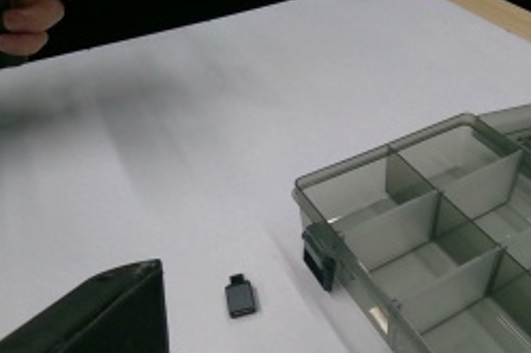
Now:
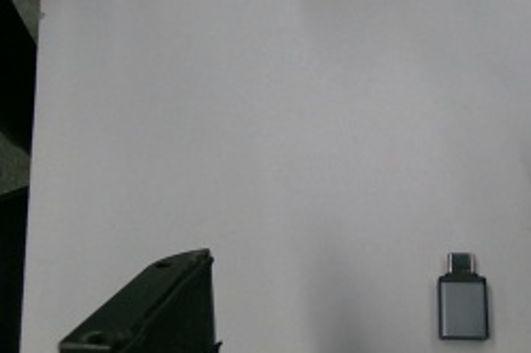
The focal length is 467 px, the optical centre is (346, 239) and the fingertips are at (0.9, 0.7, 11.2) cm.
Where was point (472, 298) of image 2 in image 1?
[243, 292]
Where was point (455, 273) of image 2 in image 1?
[233, 283]
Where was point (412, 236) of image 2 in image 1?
[209, 274]
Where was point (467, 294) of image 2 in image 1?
[241, 290]
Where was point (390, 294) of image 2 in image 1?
[201, 304]
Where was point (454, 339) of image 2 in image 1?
[239, 315]
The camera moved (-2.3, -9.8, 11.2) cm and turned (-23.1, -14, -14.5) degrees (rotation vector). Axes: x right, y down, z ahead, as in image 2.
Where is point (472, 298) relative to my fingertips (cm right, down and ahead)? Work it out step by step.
Match in image 1: (243, 292)
Lens distortion: small
Without the rotation = (243, 292) rotated by (23.1, 14, 14.5) degrees = (372, 88)
Shift in y = 88 - 298 = -210 px
Pixels from centre = 88 - 239 = -151 px
Depth = (focal length * move down - pixels from centre * move ahead) / shift = (467 * (-9.8) - (-151) * 11.2) / (-210) = (-4576.6 - (-1691.2)) / (-210) = -2885.4 / (-210) = 13.7 cm
Right of the camera = (x - centre x) * depth / focal length = (472 - 346) * 13.7 / 467 = 3.7 cm
Down from the camera = (y - centre y) * depth / focal length = (298 - 239) * 13.7 / 467 = 1.7 cm
Offset = (right, down, depth) - fingertips = (3.7, 1.7, 13.7) - (0.9, 0.7, 11.2) = (2.8, 1.0, 2.5) cm
Would the fingertips close on that exact spot? no
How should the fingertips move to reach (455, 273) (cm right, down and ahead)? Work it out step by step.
Match in image 1: (233, 283)
Lens distortion: small
Without the rotation = (233, 283) rotated by (23.1, 14, 14.5) degrees = (364, 76)
Shift in y = 76 - 273 = -197 px
Pixels from centre = 76 - 239 = -163 px
Depth = (focal length * move down - pixels from centre * move ahead) / shift = (467 * (-9.8) - (-163) * 11.2) / (-197) = (-4576.6 - (-1825.6)) / (-197) = -2751 / (-197) = 14.0 cm
Right of the camera = (x - centre x) * depth / focal length = (455 - 346) * 14.0 / 467 = 3.3 cm
Down from the camera = (y - centre y) * depth / focal length = (273 - 239) * 14.0 / 467 = 1.0 cm
Offset = (right, down, depth) - fingertips = (3.3, 1.0, 14.0) - (0.9, 0.7, 11.2) = (2.4, 0.3, 2.8) cm
Would the fingertips close on that exact spot? no
